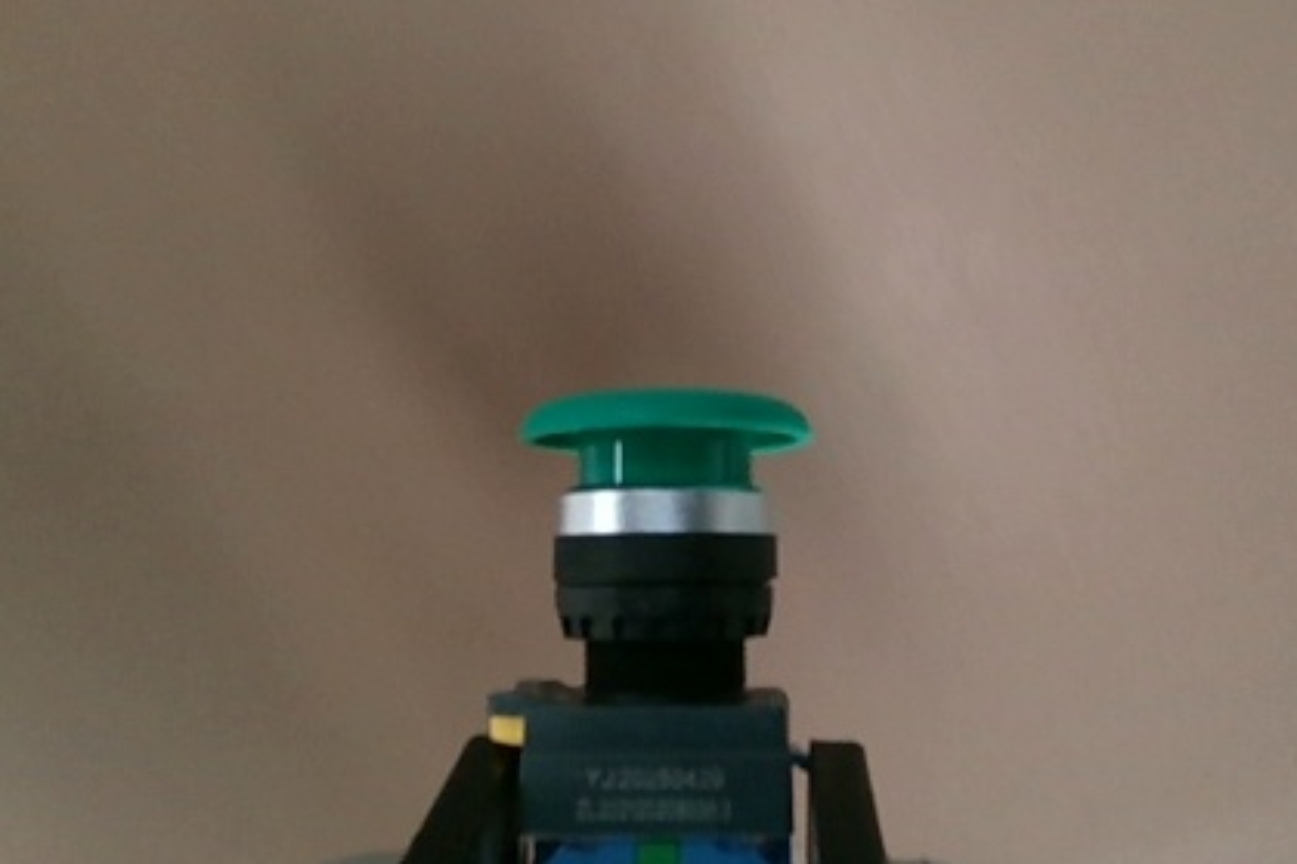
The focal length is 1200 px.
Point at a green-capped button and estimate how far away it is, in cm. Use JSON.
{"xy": [651, 435], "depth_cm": 15.4}
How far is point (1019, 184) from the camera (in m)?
0.338
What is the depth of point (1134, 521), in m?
0.354
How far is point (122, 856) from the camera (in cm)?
37.2
